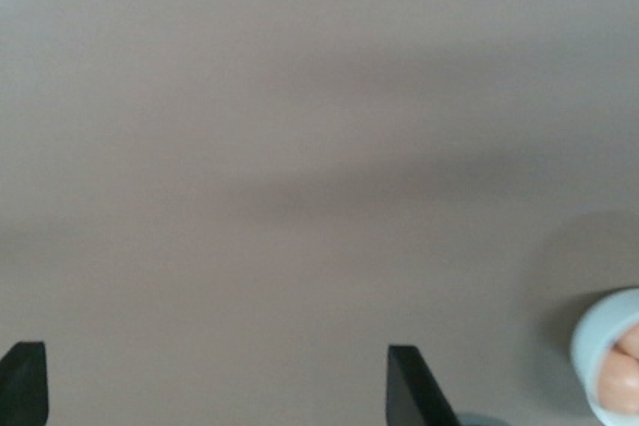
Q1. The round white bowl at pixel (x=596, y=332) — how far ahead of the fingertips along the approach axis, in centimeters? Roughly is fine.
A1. about 26 cm

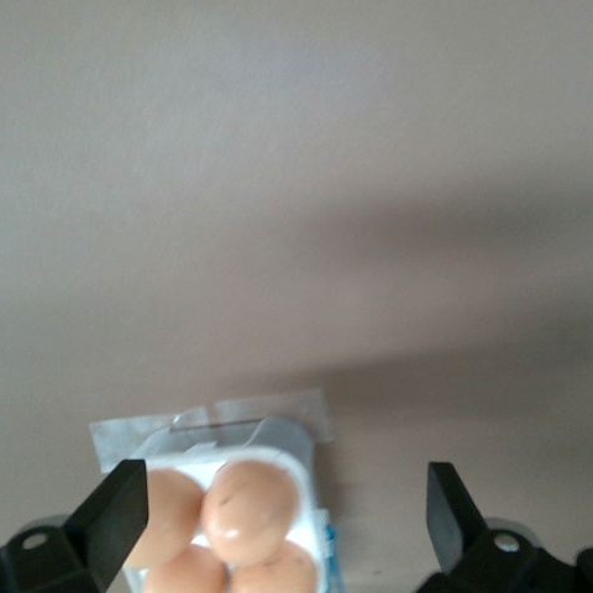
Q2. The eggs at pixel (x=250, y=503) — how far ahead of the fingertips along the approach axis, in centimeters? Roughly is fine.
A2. about 4 cm

